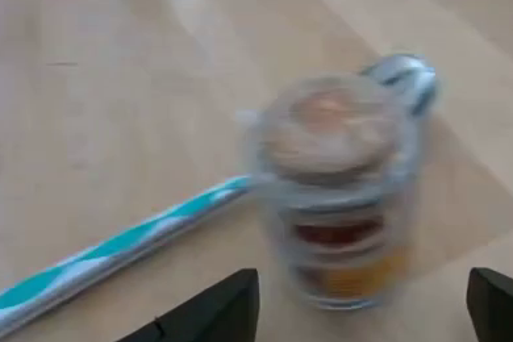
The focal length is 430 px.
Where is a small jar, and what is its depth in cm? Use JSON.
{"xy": [336, 132], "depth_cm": 8.8}
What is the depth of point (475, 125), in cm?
16.3
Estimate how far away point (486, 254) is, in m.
0.13
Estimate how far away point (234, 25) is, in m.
0.22
